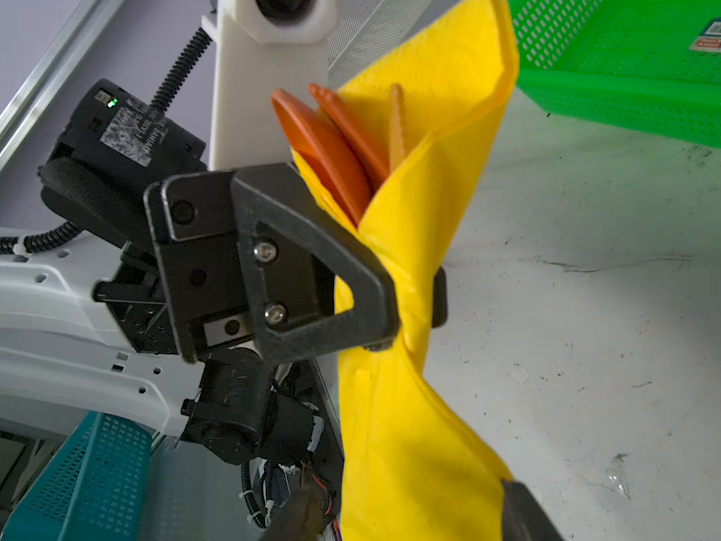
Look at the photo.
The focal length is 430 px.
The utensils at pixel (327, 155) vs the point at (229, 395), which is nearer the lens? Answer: the utensils at pixel (327, 155)
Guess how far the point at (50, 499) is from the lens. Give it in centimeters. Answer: around 84.0 centimeters
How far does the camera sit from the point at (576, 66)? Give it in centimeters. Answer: around 46.2 centimeters
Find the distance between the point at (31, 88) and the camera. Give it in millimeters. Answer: around 530 millimeters
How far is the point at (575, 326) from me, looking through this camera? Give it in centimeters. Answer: around 32.8 centimeters
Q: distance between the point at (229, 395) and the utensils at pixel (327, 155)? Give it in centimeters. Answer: around 35.4 centimeters
